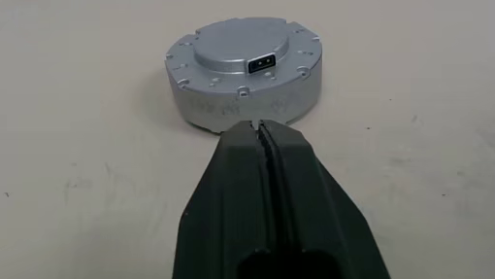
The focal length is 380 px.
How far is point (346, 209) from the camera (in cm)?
6.7
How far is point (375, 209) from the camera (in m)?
0.149
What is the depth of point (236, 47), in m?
0.204
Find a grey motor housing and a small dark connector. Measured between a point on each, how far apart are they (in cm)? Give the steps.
Grey motor housing: pixel (242, 69), depth ≈ 19.5 cm
Small dark connector: pixel (268, 60), depth ≈ 19.5 cm
Gap in the image plane ≈ 1.4 cm
Depth gap = 19.5 − 19.5 = 0.0 cm
Distance = √(gap in the image plane² + depth gap²) = √(1.4² + 0.0²) = 1.4 cm
